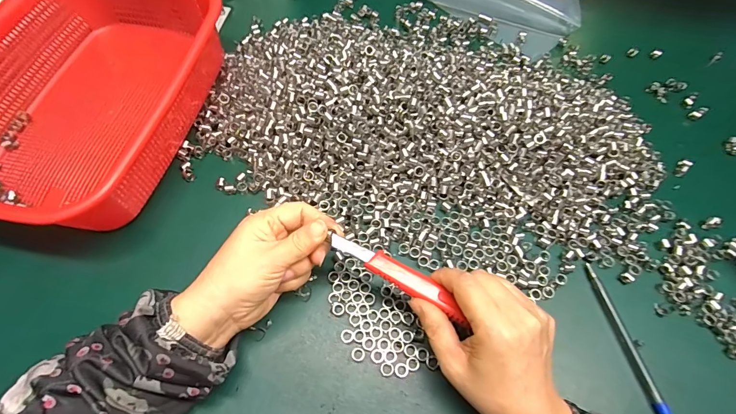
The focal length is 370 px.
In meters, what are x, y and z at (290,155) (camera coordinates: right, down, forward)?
(-0.076, -0.050, 0.371)

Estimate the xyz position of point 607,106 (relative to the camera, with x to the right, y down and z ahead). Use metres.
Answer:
(0.265, -0.111, 0.405)

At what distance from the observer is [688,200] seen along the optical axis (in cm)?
37.7

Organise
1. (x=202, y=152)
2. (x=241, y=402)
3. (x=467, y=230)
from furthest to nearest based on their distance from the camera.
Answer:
(x=202, y=152)
(x=467, y=230)
(x=241, y=402)

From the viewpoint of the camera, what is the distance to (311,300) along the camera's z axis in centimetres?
32.2

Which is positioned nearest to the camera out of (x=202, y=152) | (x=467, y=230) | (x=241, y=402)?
(x=241, y=402)

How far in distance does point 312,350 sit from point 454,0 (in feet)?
1.57

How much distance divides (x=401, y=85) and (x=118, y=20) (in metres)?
0.35

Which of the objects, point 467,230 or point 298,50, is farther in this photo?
point 298,50

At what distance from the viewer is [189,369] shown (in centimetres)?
23.9

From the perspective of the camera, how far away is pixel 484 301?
22.8 cm

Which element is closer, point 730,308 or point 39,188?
point 730,308

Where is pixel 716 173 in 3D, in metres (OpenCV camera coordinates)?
(0.379, -0.036, 0.391)

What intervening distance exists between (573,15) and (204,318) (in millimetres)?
557

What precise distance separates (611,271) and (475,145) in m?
0.17

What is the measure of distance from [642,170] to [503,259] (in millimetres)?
192

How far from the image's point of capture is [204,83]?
41.9 centimetres

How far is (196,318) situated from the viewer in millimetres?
248

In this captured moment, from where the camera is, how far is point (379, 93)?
37.8cm

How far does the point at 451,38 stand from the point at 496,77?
103mm

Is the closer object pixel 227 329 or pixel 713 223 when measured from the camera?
pixel 227 329

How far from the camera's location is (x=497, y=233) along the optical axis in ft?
1.14

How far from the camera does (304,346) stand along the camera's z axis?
0.30m
